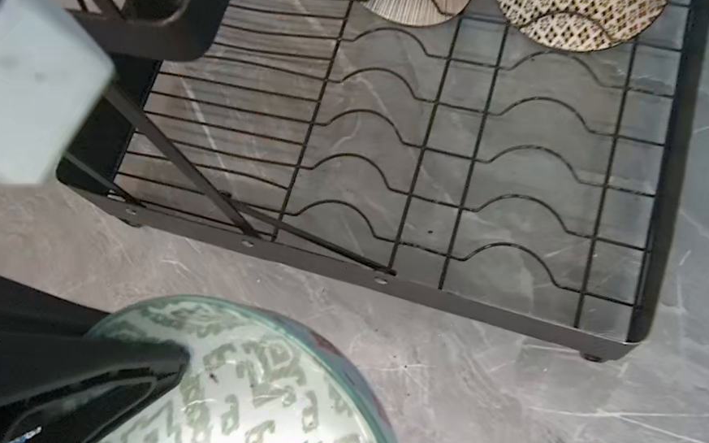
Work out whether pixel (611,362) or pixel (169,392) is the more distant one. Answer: pixel (611,362)
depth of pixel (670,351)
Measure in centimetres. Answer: 34.0 cm
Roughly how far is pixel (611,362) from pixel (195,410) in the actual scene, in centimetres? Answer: 27.3 cm
